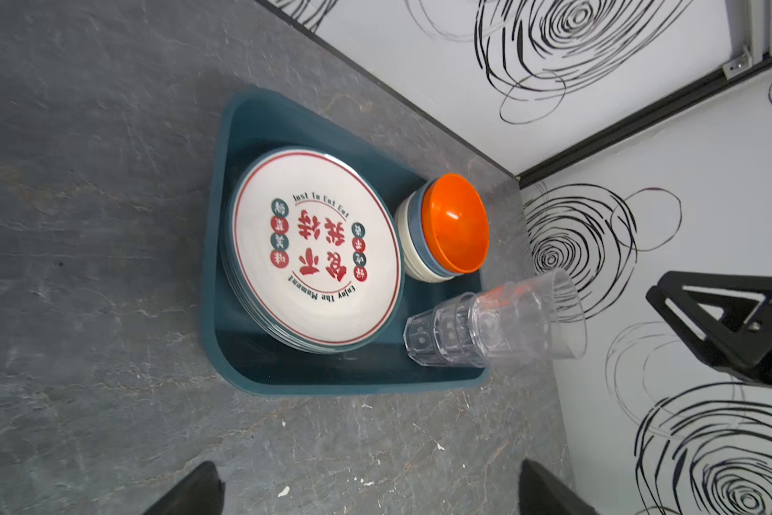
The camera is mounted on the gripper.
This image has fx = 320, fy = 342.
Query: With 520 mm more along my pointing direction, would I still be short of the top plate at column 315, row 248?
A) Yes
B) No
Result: B
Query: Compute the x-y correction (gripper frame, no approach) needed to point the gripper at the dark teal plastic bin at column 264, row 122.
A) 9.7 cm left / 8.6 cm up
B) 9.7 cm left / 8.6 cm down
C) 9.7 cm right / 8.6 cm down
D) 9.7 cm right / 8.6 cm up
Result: A
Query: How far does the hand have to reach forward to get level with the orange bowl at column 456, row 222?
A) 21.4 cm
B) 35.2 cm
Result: B
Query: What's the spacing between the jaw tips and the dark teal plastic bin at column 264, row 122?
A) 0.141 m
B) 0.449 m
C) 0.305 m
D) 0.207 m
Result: C
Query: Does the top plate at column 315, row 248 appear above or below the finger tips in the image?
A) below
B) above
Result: B
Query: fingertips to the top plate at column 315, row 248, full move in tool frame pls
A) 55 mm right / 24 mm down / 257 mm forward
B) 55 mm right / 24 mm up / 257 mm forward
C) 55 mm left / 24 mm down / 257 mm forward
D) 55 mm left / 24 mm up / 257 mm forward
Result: C
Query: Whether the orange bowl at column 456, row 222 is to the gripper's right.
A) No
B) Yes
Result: B
